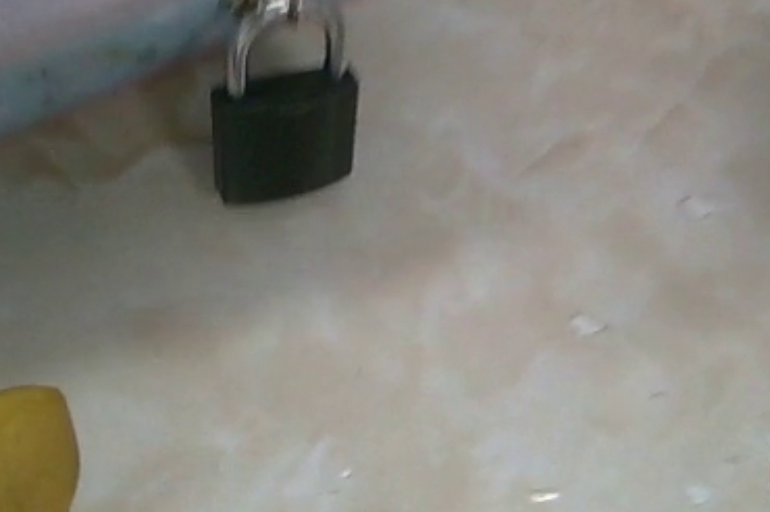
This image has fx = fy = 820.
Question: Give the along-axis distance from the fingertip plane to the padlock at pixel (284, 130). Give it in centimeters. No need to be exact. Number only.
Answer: 9

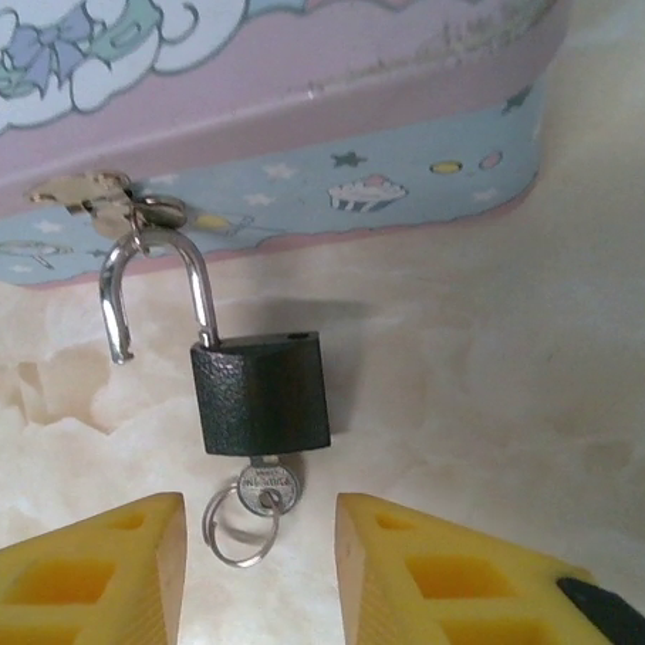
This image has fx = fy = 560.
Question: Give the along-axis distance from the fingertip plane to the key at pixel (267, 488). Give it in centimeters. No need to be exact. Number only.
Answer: 4

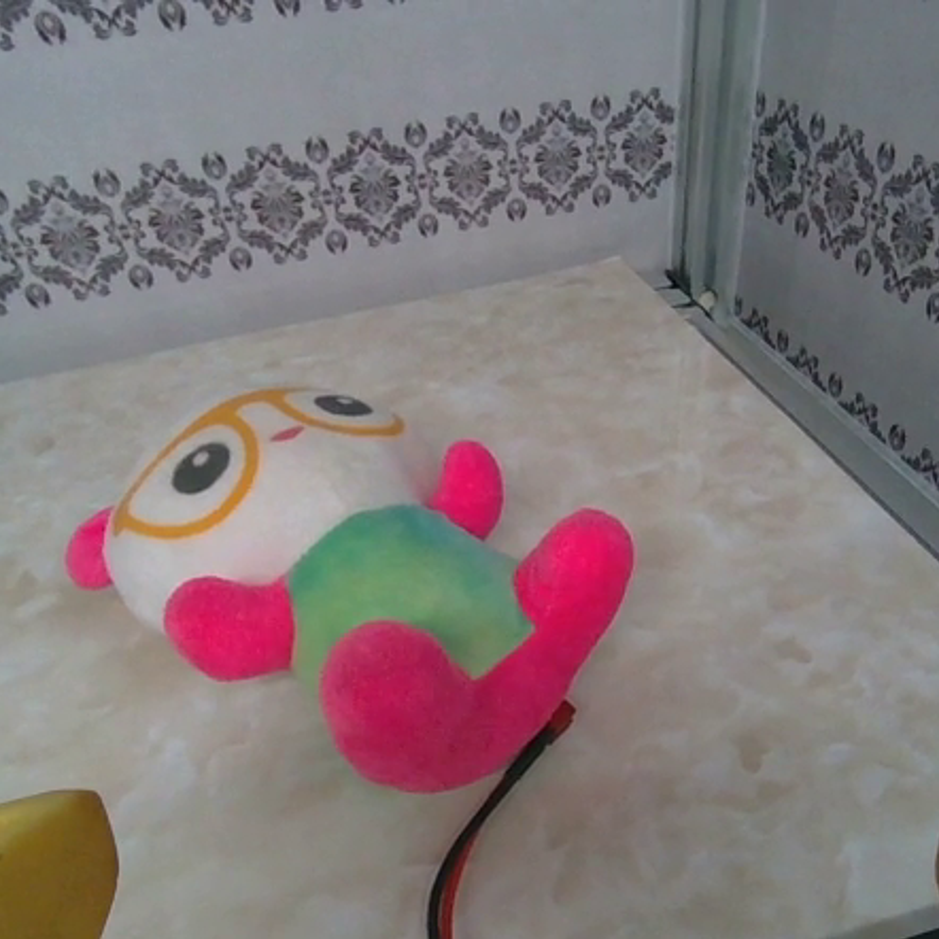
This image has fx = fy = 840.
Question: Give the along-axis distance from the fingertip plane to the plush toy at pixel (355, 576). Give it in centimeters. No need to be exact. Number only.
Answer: 16

